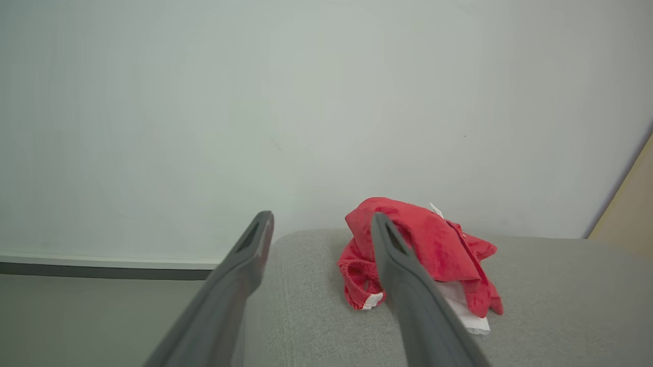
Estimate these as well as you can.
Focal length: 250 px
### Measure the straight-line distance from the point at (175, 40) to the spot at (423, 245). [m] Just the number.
0.602

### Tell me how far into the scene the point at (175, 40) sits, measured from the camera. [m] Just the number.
0.491

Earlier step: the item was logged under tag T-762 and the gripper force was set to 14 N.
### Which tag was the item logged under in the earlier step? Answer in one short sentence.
The item was logged under tag T-762.

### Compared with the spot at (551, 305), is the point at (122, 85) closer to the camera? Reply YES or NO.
NO.

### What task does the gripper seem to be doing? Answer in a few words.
Reaching for crumpled fabric

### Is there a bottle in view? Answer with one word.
No

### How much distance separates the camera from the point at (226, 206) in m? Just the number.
0.667

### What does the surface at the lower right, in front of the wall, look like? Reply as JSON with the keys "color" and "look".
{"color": "grey", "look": "fabric-covered"}

